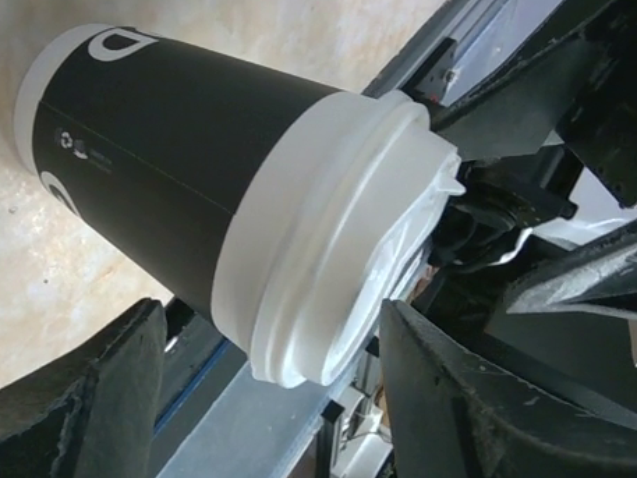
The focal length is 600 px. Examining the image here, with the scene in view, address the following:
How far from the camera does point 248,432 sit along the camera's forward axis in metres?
0.578

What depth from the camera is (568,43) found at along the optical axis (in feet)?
0.654

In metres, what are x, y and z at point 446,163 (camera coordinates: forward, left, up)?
(0.155, -0.032, 0.019)

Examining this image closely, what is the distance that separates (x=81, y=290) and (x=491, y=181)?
0.323 metres

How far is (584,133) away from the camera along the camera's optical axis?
24.0 centimetres

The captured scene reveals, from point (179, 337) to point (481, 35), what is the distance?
480 millimetres

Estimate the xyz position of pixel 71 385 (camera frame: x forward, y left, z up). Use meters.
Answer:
(0.087, 0.037, -0.022)

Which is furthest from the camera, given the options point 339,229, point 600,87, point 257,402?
point 257,402

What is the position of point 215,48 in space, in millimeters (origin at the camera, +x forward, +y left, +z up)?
(263, 46, 85)

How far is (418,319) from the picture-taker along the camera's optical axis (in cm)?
12.9

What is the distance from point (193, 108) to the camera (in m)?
0.158

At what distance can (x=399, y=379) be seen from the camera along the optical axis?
125 millimetres

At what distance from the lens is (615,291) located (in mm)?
193

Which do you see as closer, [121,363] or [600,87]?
[121,363]

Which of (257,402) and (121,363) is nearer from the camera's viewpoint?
(121,363)

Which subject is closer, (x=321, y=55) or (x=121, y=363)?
(x=121, y=363)

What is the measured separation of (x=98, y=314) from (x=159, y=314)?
16.2 centimetres

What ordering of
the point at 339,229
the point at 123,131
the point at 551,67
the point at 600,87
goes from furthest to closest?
1. the point at 600,87
2. the point at 551,67
3. the point at 123,131
4. the point at 339,229

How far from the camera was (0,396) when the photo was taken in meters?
0.085

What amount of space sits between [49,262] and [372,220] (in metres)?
0.152

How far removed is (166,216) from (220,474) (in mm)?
470

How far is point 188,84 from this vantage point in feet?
0.534

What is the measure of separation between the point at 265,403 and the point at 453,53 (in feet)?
1.237
